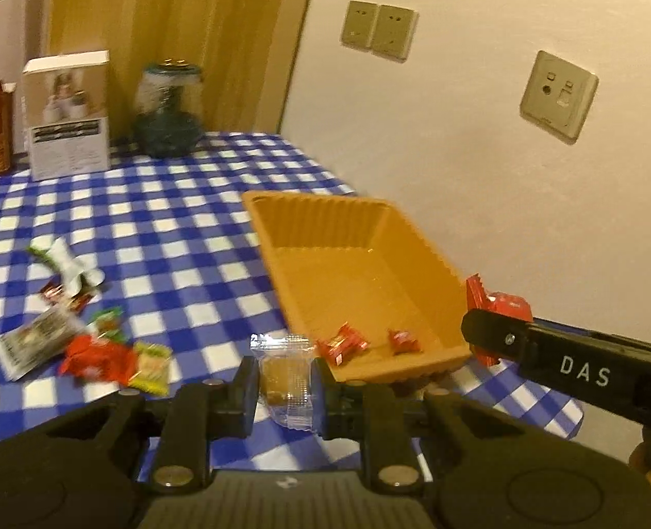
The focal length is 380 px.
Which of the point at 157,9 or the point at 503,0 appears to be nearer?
the point at 503,0

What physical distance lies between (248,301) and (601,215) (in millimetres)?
403

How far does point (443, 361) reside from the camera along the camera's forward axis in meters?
0.295

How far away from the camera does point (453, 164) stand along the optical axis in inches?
19.94

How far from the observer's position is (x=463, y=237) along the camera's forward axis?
0.513 meters

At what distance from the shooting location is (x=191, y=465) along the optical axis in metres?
0.060

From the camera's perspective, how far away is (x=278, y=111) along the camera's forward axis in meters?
0.813

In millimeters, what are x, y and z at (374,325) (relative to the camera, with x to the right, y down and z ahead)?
(53, 64, 407)

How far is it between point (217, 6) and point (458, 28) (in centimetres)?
44.1

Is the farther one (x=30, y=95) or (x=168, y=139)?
(x=168, y=139)

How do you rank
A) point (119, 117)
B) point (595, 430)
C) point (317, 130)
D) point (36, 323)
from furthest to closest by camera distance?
point (317, 130) → point (119, 117) → point (595, 430) → point (36, 323)

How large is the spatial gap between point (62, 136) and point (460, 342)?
606 mm

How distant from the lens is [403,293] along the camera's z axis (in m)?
0.462

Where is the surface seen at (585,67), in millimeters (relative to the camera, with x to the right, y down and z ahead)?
(304, -221, 320)

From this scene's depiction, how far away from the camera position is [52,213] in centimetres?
41.5

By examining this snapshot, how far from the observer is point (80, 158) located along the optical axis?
0.492 meters

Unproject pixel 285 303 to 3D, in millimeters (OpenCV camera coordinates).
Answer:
(-31, 31, 303)

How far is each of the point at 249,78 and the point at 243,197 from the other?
435 mm

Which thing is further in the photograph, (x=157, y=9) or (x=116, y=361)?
(x=157, y=9)

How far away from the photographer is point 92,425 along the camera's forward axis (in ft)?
0.234

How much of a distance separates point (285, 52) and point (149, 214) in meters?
0.490

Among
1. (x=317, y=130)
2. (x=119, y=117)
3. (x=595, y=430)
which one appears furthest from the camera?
(x=317, y=130)

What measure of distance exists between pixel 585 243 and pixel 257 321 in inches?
14.78
